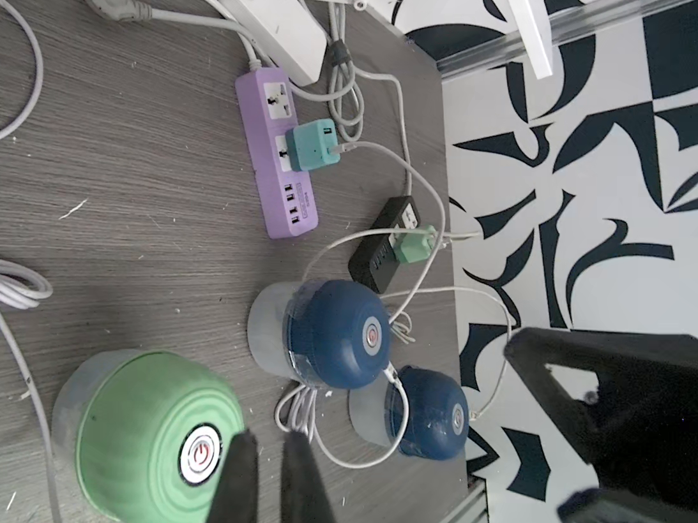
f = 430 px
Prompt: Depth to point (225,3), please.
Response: 37.6 cm

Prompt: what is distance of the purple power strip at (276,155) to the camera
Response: 39.8 cm

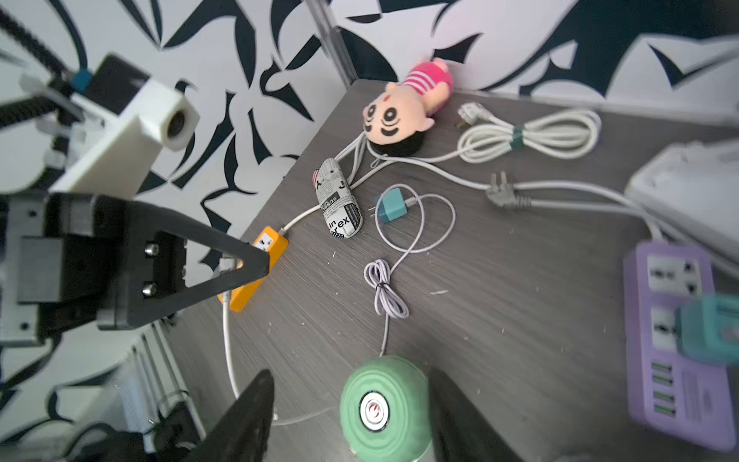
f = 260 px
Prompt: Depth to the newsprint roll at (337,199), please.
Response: 44.8 cm

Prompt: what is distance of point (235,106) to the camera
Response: 53.3 cm

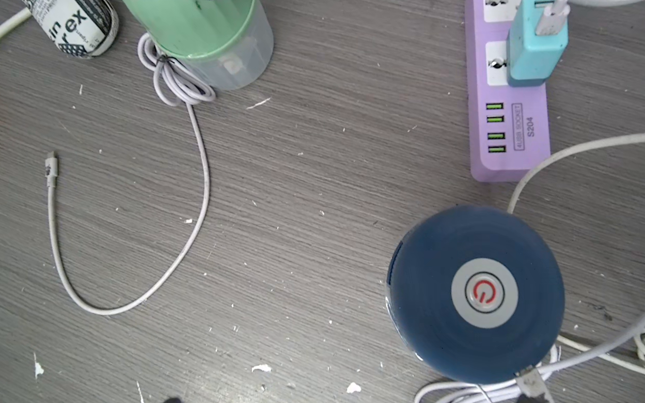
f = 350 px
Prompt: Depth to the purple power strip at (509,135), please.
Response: 24.2 cm

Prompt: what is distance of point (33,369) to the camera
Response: 33.1 cm

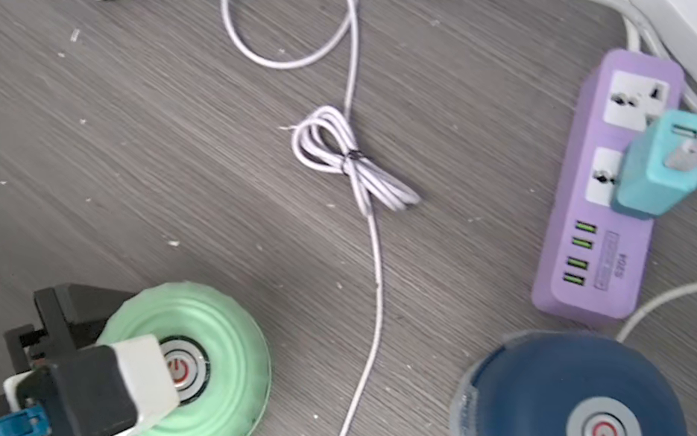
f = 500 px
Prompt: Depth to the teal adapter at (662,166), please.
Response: 28.1 cm

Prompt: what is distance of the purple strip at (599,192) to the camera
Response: 32.4 cm

